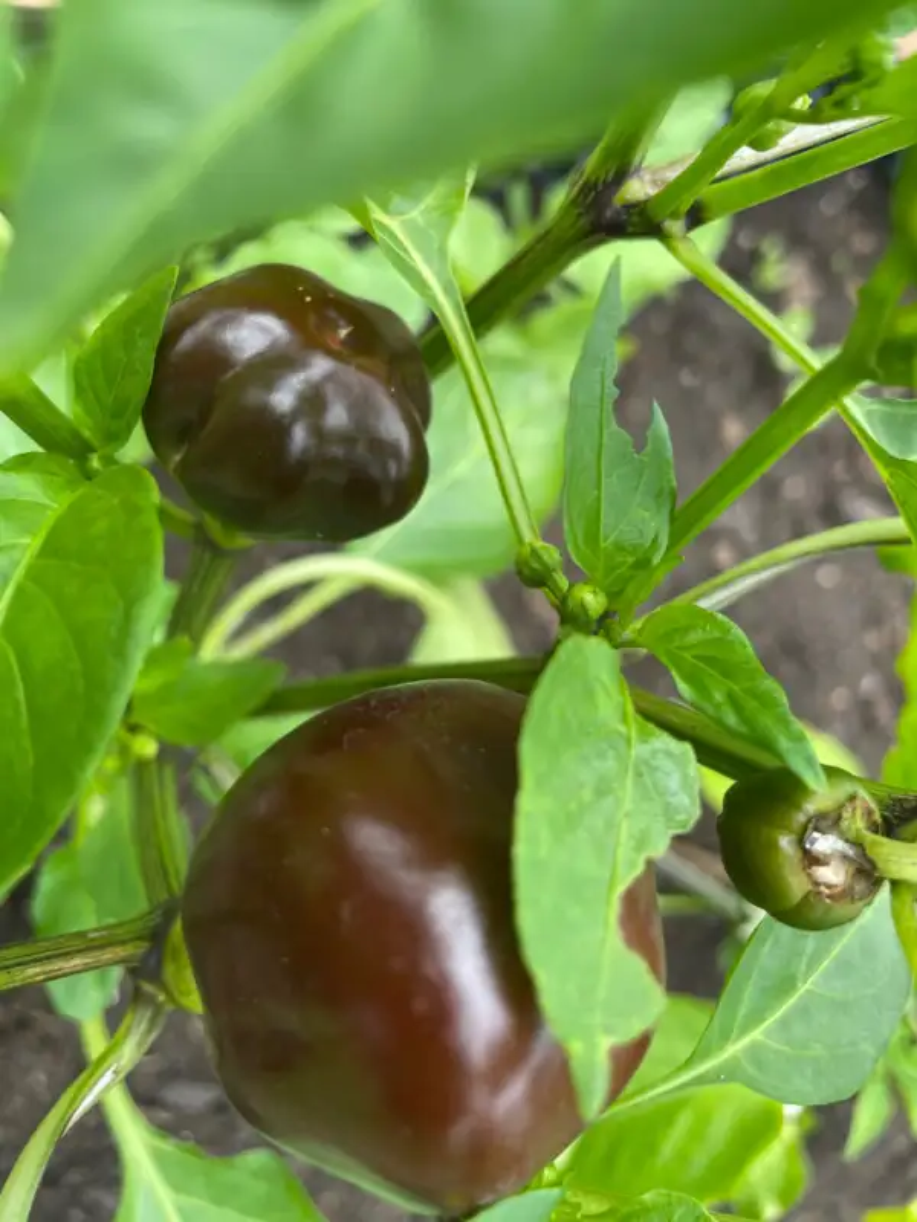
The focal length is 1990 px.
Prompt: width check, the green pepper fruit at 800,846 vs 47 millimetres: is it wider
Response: no

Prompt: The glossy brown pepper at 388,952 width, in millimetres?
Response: about 66 millimetres

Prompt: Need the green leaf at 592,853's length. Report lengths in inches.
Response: about 2.4 inches

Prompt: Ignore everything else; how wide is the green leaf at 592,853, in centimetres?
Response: about 2.2 centimetres

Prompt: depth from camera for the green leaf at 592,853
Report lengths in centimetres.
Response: about 25.8 centimetres

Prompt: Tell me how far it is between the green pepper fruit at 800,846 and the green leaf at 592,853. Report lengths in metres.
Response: about 0.039 metres

